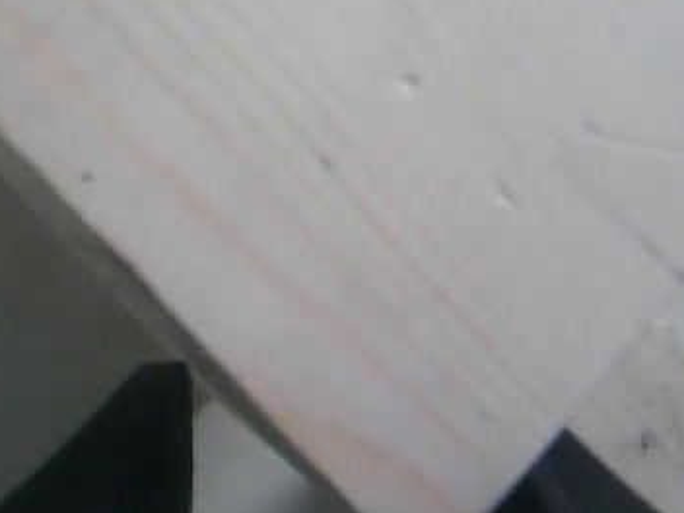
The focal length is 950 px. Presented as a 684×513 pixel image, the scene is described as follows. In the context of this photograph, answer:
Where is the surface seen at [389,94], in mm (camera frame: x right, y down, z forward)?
(4, -15, 86)

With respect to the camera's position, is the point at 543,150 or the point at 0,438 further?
the point at 0,438

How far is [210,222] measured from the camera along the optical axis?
0.080 meters

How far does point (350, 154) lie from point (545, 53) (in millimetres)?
23

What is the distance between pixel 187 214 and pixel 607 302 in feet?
0.142

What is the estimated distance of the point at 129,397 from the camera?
0.105m

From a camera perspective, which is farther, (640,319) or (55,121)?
(640,319)

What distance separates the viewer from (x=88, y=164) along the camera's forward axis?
7.6 cm

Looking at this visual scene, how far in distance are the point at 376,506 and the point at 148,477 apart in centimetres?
2.3

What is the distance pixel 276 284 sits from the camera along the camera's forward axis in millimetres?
83

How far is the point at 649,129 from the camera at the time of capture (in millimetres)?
98

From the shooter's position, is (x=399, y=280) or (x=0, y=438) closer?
(x=399, y=280)

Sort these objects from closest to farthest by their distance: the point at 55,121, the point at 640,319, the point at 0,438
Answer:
the point at 55,121, the point at 640,319, the point at 0,438

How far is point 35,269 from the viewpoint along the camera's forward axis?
15.4 centimetres

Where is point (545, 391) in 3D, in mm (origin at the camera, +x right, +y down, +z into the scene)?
(19, 13, 94)

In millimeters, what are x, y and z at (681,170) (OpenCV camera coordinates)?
(35, -9, 100)

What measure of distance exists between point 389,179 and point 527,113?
1.6cm

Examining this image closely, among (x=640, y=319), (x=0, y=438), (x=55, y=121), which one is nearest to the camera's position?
(x=55, y=121)

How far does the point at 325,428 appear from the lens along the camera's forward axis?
3.34 inches

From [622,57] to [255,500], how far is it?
10.6 centimetres

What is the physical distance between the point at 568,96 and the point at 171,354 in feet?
0.302

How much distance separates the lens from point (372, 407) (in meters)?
0.087

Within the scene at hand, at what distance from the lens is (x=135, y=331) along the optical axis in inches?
6.32
